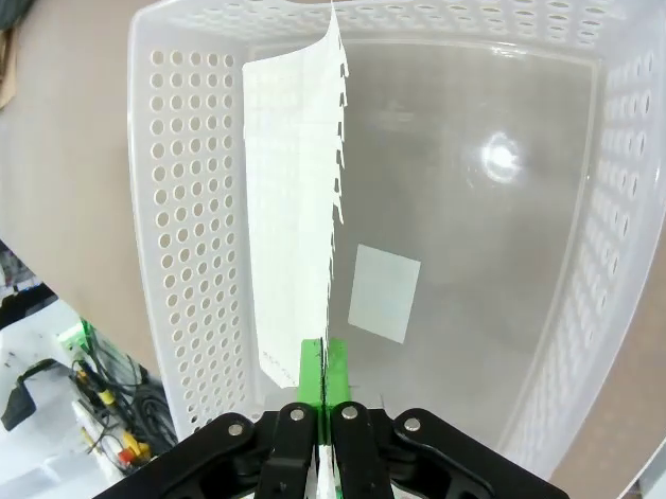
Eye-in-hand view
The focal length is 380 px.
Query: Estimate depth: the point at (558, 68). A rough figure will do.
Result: 13 centimeters or so.
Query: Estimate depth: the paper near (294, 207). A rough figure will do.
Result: 21 centimeters or so.
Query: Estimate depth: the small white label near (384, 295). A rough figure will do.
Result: 20 centimeters or so.
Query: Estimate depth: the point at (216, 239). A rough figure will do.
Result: 22 centimeters or so.
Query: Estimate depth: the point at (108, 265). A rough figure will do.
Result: 36 centimeters or so.
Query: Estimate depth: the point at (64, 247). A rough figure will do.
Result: 43 centimeters or so.
